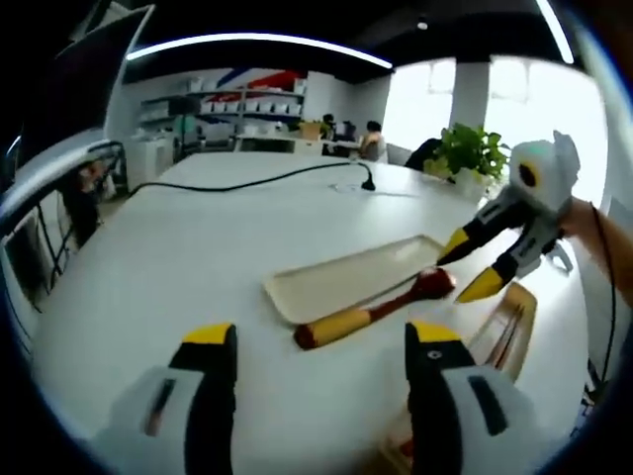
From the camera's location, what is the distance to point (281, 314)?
13.6cm

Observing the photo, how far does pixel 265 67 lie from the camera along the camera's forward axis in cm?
355.1

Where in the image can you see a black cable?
(257, 180)

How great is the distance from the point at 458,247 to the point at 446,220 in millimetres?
247

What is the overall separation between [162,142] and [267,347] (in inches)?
146.93

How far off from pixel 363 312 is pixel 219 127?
4963mm

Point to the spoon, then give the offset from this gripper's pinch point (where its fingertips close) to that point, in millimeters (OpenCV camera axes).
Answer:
[346, 322], offset (19, 11, 11)

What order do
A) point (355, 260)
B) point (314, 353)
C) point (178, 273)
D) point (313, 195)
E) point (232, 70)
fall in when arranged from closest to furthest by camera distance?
1. point (314, 353)
2. point (178, 273)
3. point (355, 260)
4. point (313, 195)
5. point (232, 70)

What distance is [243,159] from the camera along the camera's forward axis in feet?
2.223

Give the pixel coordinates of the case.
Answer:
(522, 302)

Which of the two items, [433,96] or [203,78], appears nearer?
[433,96]

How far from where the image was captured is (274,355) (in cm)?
10.7

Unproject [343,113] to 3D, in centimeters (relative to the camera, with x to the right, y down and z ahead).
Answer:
(52.8, -304.3, 451.5)

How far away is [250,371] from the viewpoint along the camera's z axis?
9.4cm

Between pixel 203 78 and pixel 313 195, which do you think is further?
pixel 203 78

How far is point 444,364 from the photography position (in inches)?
2.43

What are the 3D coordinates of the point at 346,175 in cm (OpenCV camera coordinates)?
(7.4, -18.4, 61.9)

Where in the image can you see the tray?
(346, 277)

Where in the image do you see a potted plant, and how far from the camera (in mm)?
(470, 153), 695 mm

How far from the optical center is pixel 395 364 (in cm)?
10.8

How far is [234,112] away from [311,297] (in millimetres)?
4956

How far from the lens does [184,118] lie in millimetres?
2426
